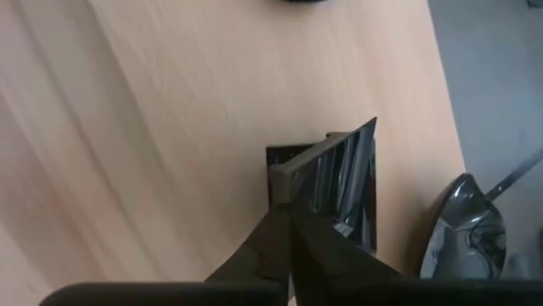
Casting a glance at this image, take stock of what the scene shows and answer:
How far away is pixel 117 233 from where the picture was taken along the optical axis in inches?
6.61

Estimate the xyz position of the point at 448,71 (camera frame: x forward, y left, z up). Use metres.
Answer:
(1.631, -0.892, 0.408)

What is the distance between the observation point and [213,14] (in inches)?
5.70

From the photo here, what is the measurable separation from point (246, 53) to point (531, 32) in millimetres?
2530

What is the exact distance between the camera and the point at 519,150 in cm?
199.1

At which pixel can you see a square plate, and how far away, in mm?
(340, 174), 141 mm

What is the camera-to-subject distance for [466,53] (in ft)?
5.561

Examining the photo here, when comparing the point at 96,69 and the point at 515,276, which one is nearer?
the point at 96,69

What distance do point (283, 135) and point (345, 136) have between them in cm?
3.4

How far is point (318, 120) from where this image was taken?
173mm

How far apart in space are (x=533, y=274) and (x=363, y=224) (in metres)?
2.706

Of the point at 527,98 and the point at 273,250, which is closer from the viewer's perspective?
the point at 273,250

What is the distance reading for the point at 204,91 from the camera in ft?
0.471

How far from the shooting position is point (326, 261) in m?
0.066

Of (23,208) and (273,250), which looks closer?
(273,250)

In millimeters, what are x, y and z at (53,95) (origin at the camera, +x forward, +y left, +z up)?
(153, 108, 29)

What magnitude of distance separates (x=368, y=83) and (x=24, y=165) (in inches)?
7.36

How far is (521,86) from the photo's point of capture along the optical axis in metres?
1.964
